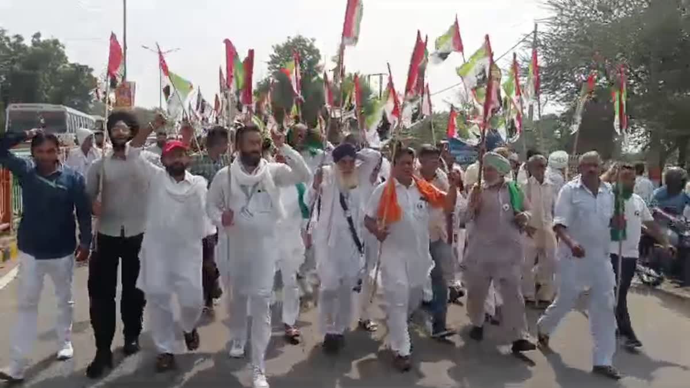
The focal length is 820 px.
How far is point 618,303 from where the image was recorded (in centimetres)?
769

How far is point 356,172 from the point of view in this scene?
24.3ft

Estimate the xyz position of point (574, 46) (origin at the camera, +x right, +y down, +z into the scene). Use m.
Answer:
(7.15, -4.60, 25.67)

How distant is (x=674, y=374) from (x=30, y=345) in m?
4.96

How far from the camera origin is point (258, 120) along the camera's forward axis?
11.2 m

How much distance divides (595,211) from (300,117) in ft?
19.4

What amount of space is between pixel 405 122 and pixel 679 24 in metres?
17.7

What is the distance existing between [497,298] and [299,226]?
201cm

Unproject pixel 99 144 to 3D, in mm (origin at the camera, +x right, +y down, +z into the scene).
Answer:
(-3479, -702, 11695)

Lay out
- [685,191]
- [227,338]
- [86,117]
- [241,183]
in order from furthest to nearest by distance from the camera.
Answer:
[86,117] → [685,191] → [227,338] → [241,183]

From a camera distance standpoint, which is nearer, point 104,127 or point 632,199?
point 104,127

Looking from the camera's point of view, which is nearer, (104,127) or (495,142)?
(104,127)

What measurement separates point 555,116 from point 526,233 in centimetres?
2118

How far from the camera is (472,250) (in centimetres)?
718

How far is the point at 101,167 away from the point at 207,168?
65.0 inches

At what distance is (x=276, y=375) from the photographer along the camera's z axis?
20.7 feet

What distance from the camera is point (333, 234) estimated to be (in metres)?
7.15

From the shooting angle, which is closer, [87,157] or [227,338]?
[227,338]

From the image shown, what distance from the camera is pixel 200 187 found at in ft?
20.9

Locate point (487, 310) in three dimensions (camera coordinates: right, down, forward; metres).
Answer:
(1.44, 1.18, 8.33)

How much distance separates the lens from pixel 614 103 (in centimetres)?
934

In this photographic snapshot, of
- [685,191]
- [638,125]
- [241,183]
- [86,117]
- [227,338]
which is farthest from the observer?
[86,117]

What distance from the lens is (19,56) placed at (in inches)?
2126
